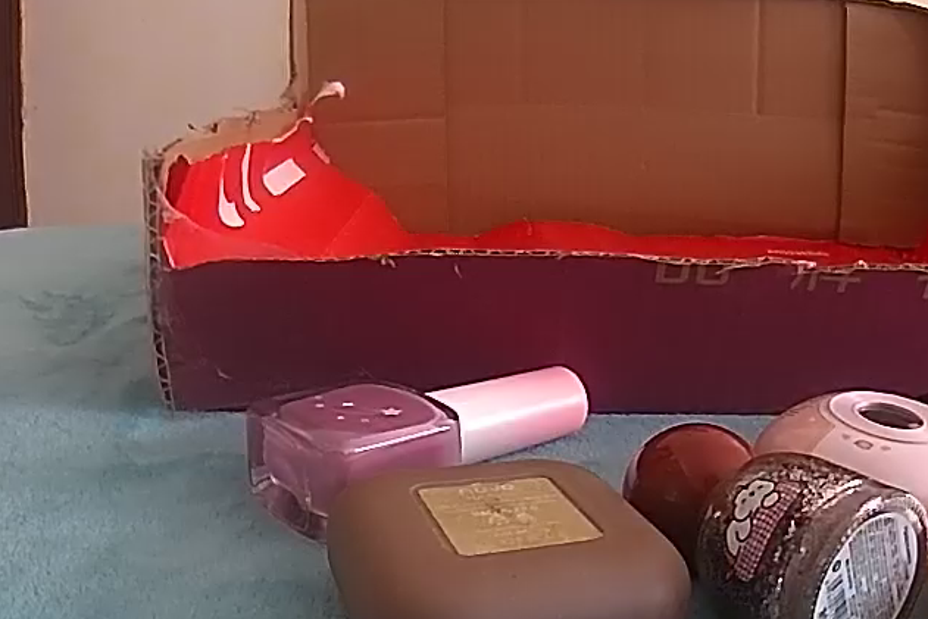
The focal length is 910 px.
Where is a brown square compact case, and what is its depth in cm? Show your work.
Location: (480, 581)
Edges: (338, 594), (682, 563)
Apparent span = √((682 - 338)² + (594 - 563)²) = 345 px
Physical span ≈ 5.0 cm
Depth = focal length · physical span / apparent span = 910 · 5.0 / 345 = 13.2 cm
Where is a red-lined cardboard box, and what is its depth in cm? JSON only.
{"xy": [716, 124], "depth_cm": 44.4}
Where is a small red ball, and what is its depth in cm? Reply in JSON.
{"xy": [675, 475], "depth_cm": 15.3}
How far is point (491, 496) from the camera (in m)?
0.142
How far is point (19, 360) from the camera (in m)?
0.269
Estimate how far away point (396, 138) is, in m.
0.446
